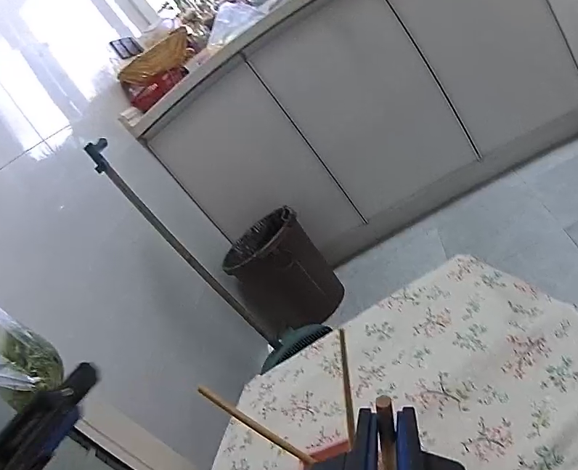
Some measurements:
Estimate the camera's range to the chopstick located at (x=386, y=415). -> 4.4 in
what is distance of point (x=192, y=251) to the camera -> 50.6 in
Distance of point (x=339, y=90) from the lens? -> 47.8 in
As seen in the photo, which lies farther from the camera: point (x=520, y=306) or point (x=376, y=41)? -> point (x=376, y=41)
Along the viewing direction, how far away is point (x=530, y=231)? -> 39.1 in
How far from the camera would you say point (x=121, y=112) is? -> 52.5 in
